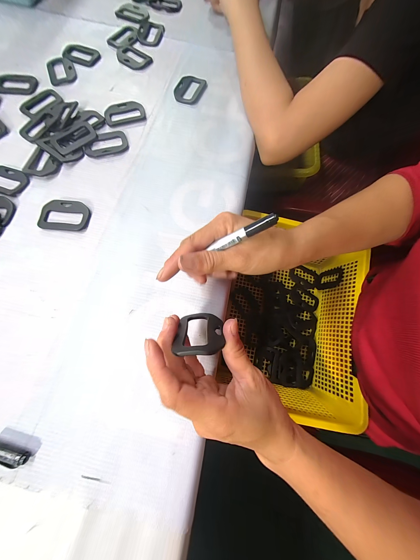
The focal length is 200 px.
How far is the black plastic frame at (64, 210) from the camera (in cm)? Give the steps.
Opposite edges: (40, 214), (90, 217)
True span: about 6.6 cm
Apparent span = sqrt((90 - 40)^2 + (217 - 214)^2) = 50 px
Depth = focal length * true span / apparent span = 200 * 6.6 / 50 = 26.4 cm
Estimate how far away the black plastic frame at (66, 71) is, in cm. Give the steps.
Opposite edges: (58, 57), (65, 84)
True span: about 4.7 cm
Apparent span = sqrt((65 - 58)^2 + (84 - 57)^2) = 28 px
Depth = focal length * true span / apparent span = 200 * 4.7 / 28 = 33.6 cm
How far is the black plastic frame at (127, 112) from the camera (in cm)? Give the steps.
Opposite edges: (104, 117), (144, 110)
True span: about 6.4 cm
Apparent span = sqrt((144 - 104)^2 + (117 - 110)^2) = 41 px
Depth = focal length * true span / apparent span = 200 * 6.4 / 41 = 31.2 cm
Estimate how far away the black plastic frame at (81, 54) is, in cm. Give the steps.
Opposite edges: (63, 50), (99, 61)
True span: about 6.5 cm
Apparent span = sqrt((99 - 63)^2 + (61 - 50)^2) = 38 px
Depth = focal length * true span / apparent span = 200 * 6.5 / 38 = 34.2 cm
